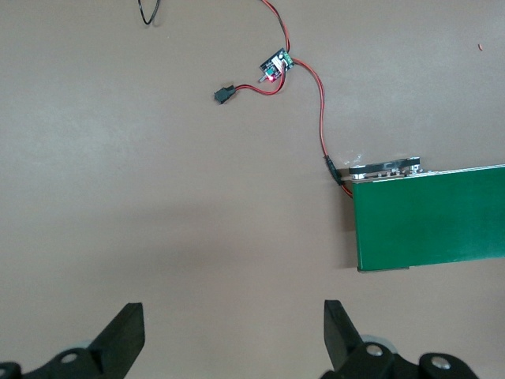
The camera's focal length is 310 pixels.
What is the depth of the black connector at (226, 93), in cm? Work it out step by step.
Physical size ≈ 4.0 cm
Opposite edges: (215, 100), (235, 88)
Size in pixels = √((235 − 215)² + (100 − 88)²) = 23 px
Depth = focal length × physical size / size in pixels = 310 × 4.0 / 23 = 53.9 cm
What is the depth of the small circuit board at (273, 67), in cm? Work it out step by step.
Physical size ≈ 6.4 cm
Opposite edges: (258, 80), (289, 55)
Size in pixels = √((289 − 258)² + (80 − 55)²) = 40 px
Depth = focal length × physical size / size in pixels = 310 × 6.4 / 40 = 49.6 cm
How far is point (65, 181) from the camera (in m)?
0.59
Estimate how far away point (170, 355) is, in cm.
63.4
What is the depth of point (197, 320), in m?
0.62
